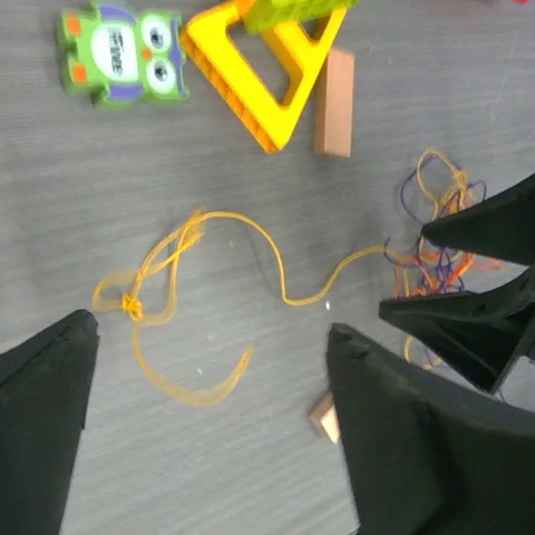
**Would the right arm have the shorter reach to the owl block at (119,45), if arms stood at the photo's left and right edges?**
No.

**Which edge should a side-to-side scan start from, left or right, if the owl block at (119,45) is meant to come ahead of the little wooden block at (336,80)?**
Left.

